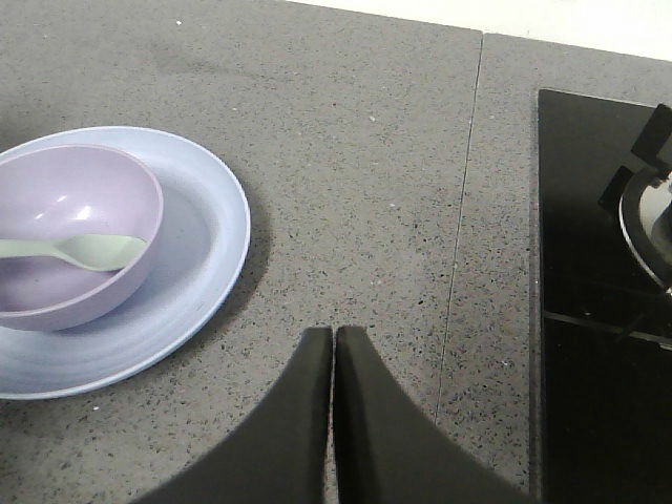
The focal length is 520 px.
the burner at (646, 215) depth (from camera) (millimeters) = 401
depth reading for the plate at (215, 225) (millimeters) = 376
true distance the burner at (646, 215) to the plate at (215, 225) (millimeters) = 327
